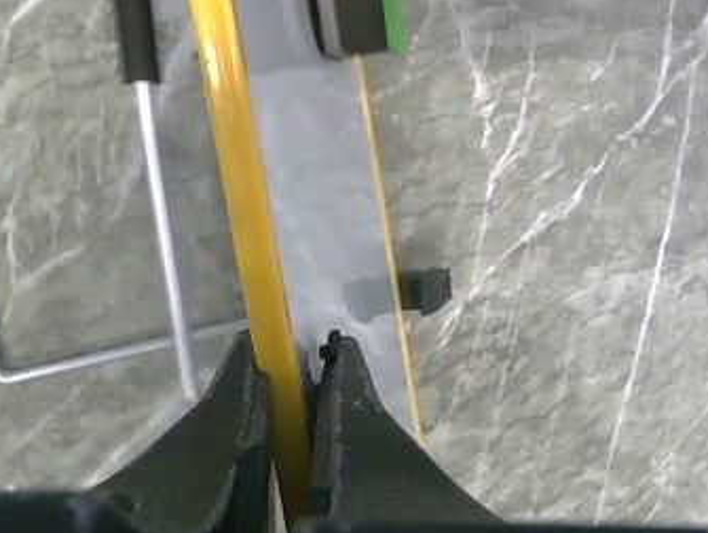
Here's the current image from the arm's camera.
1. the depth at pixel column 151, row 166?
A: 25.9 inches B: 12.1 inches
B
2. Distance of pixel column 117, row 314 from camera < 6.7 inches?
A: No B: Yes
A
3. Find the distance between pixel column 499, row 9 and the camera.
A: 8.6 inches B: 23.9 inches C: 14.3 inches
C
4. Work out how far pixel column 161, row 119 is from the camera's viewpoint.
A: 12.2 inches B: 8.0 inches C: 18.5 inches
A
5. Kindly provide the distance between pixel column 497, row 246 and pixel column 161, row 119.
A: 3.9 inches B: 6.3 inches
B
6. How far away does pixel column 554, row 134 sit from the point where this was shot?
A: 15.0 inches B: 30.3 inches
A
